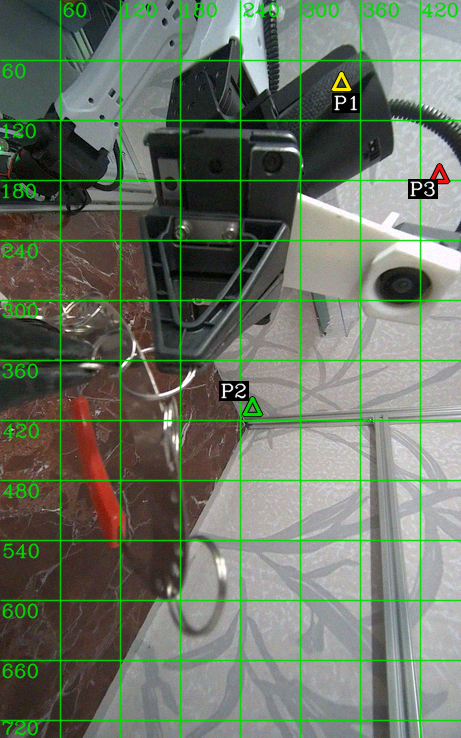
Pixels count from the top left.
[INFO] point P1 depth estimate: 15 cm
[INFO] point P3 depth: 49 cm
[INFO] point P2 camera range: 92 cm
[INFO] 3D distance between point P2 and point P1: 84 cm
